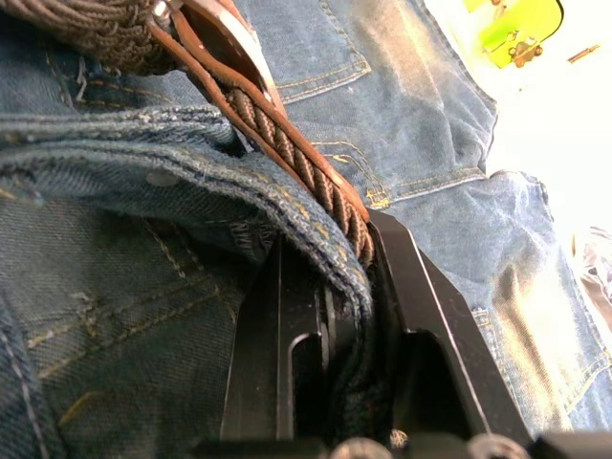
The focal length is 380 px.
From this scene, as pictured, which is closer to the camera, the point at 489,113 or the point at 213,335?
the point at 213,335

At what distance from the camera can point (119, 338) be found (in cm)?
9.3

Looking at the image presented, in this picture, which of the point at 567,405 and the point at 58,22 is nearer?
the point at 58,22

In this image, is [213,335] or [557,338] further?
[557,338]

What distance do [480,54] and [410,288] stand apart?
1.648 ft

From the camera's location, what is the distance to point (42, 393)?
8.0 centimetres

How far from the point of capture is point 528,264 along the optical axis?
1.035ft

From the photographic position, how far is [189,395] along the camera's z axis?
9.7 centimetres

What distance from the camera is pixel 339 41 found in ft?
0.873

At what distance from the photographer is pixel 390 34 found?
318 millimetres

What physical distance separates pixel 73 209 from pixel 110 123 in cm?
4.6

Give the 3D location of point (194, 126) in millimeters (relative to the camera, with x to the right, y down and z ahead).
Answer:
(-20, -18, 68)

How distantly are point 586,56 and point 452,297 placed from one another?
518 millimetres

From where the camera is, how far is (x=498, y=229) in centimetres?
28.4

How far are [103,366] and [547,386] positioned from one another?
30.4cm

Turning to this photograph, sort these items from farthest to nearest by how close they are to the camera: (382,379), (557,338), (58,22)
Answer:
(557,338) > (58,22) > (382,379)

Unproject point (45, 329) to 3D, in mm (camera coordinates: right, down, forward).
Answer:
(-58, 23, 84)

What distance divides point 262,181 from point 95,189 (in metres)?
0.036

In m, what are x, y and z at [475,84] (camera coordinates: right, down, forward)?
(0.182, -0.150, 0.400)

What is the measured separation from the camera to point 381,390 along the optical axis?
0.210 ft

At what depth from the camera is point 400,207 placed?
22.6 centimetres

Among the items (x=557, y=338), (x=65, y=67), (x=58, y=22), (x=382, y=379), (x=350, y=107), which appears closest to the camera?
(x=382, y=379)
